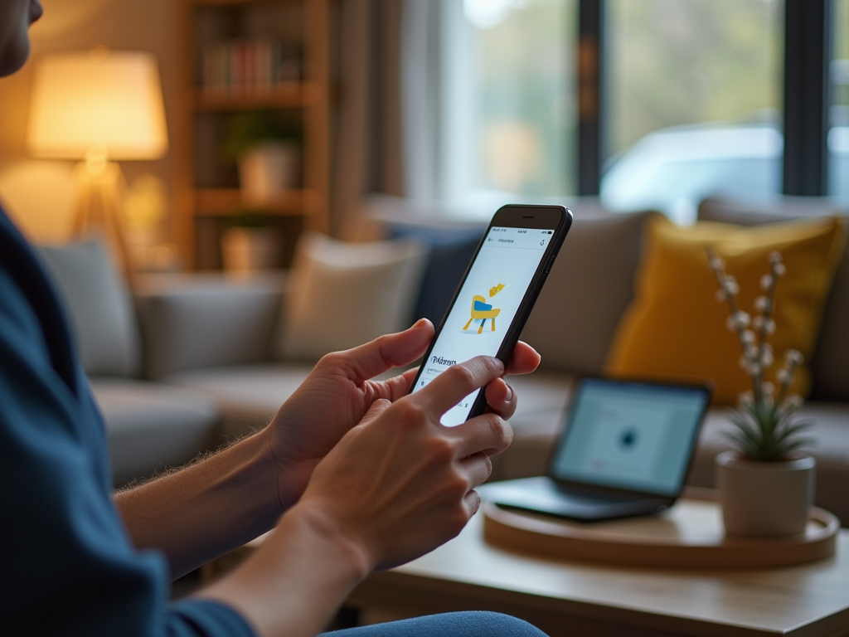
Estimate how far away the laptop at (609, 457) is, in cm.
158.5
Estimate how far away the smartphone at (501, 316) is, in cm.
94.6
